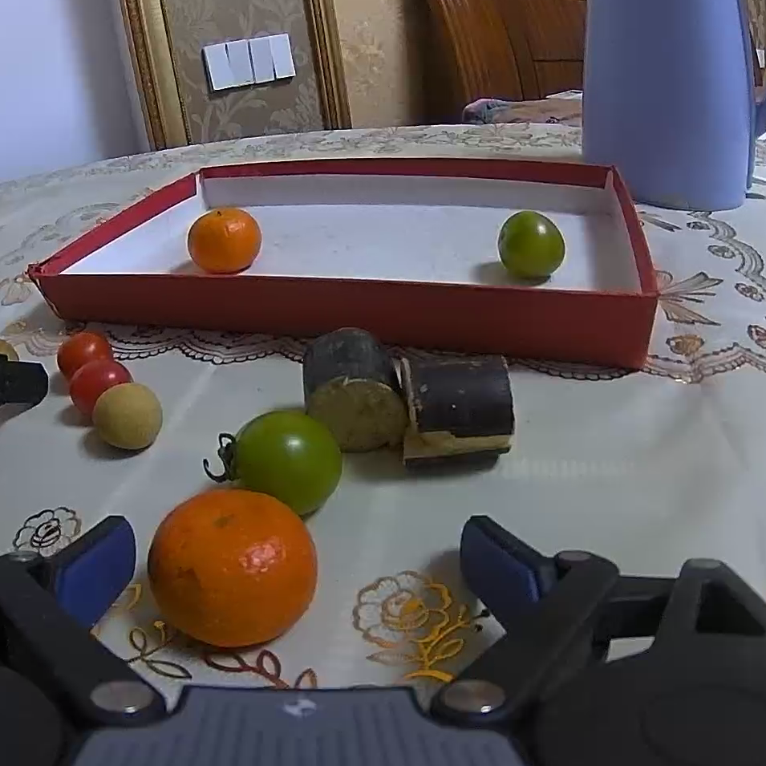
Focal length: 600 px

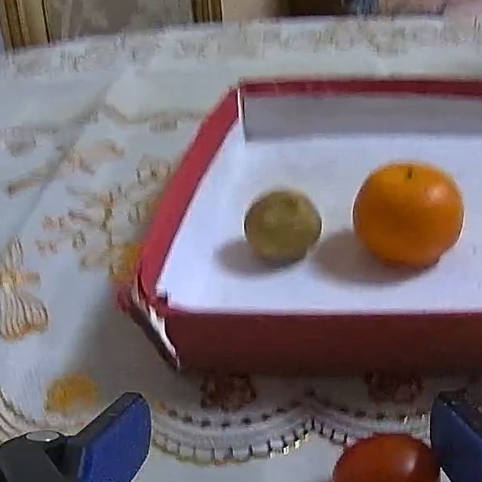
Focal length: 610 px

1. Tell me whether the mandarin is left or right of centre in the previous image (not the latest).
left
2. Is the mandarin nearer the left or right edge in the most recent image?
right
